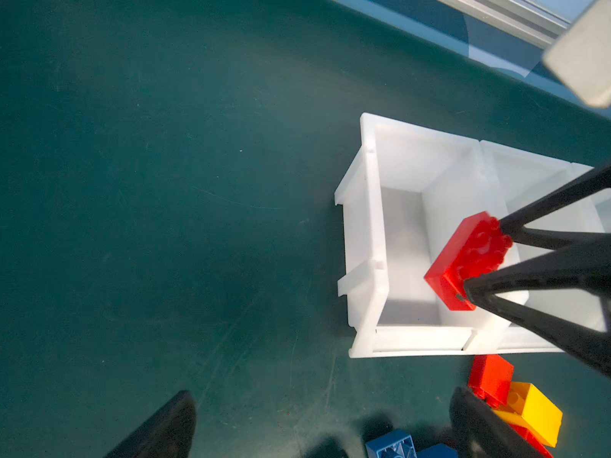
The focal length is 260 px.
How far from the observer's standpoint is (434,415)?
0.212 metres

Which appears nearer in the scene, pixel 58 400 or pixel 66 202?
pixel 58 400

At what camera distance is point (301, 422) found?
19.1 cm

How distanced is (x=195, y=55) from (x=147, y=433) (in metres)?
0.333

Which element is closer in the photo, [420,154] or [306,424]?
[306,424]

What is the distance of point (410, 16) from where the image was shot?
1.315ft

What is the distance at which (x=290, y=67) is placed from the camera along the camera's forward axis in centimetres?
32.5

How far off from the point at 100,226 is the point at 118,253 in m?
0.026

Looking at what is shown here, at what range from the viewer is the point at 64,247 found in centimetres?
20.5

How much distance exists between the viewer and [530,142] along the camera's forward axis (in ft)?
1.266

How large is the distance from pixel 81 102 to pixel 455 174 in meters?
0.352

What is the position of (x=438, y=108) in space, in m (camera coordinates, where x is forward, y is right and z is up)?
(0.363, 0.192, 0.159)

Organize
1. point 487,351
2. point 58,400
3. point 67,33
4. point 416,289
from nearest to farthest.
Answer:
point 58,400
point 487,351
point 416,289
point 67,33

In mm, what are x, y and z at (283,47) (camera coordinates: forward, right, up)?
(336, -26, 210)

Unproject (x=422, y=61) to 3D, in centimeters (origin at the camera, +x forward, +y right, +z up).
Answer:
(39.3, 18.0, 23.6)

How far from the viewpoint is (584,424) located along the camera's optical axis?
0.785ft

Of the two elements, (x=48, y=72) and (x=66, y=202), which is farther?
(x=48, y=72)

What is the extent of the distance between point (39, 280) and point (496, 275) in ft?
0.971

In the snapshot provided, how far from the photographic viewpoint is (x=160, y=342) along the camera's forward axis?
19.4 cm

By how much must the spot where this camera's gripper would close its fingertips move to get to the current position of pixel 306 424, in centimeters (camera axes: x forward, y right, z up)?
(10.1, -0.4, -8.7)

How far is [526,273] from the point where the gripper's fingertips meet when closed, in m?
0.104

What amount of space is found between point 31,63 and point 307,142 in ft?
0.829

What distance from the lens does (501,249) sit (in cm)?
15.2

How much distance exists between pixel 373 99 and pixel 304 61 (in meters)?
0.098

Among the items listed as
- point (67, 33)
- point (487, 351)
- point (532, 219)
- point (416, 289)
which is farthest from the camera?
point (67, 33)

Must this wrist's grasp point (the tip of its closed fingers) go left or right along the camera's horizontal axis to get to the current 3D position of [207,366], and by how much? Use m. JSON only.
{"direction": "left", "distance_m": 0.079}

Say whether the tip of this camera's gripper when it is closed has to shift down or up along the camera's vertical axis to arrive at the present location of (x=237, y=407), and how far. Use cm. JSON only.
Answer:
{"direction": "down", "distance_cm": 6.8}
